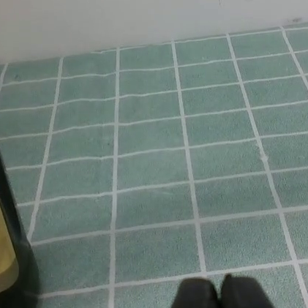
Query: I need to know which of pixel 214,48 and pixel 17,250 is farther from the camera. Reply in plain English.
Result: My answer is pixel 214,48.
Query: pixel 90,97 or pixel 176,202 nearer to camera
Reply in plain English.
Result: Pixel 176,202 is in front.
Query: Depth estimate for pixel 167,133, please. [cm] Reply in plain English.
Result: Roughly 43.3 cm.
Query: Taking 80 cm as the threshold, is pixel 145,259 beyond it from the camera? (Y/N)
Result: N
Query: What is the Euclidean distance between pixel 214,48 and pixel 285,189? [cm] Reply in plain English.
Result: It's about 19.3 cm.
Query: How far off is pixel 285,189 from whoever took this picture? [cm] Reply in plain English.
Result: It's roughly 36.7 cm from the lens.
